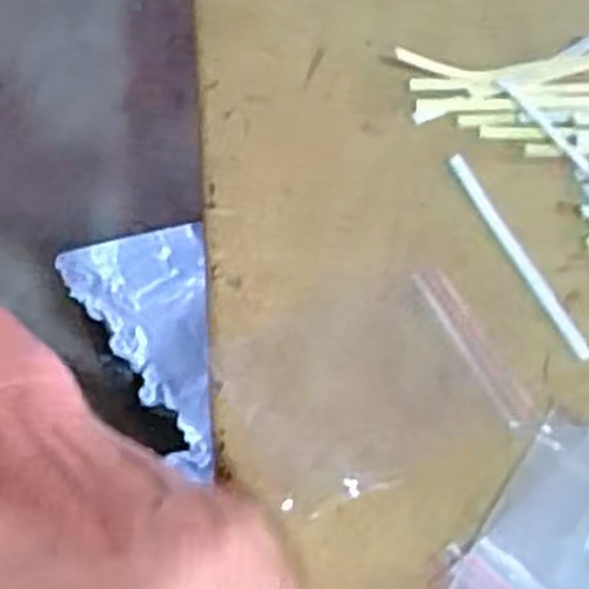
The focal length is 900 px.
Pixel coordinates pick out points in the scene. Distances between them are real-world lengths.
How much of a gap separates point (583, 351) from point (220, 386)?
0.135 metres

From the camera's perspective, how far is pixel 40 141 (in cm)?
136.2

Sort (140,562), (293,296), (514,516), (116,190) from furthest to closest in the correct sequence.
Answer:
(116,190)
(293,296)
(514,516)
(140,562)

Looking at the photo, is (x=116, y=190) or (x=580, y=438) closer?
(x=580, y=438)

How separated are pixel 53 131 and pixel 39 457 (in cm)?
122.0

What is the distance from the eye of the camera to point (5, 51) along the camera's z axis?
142.4 centimetres

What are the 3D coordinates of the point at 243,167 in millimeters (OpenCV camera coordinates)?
(-21, -51, 369)

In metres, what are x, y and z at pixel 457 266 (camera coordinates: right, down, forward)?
(0.062, -0.010, 0.358)

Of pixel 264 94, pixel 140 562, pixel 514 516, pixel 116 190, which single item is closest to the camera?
pixel 140 562

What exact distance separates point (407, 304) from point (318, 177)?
67 millimetres

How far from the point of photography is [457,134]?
0.399 metres

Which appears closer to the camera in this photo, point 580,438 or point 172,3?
point 580,438

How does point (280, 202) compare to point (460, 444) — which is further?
point (280, 202)

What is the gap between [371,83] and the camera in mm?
409

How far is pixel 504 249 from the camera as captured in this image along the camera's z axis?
36.4 centimetres

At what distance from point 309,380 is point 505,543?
0.275 ft

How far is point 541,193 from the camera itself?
0.384 metres

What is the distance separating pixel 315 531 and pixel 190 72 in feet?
3.721

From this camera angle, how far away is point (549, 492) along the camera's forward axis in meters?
0.304

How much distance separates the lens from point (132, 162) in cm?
131.4

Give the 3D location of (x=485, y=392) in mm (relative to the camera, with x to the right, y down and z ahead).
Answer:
(67, 35, 327)

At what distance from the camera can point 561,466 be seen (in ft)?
1.016

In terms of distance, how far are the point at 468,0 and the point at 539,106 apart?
77mm
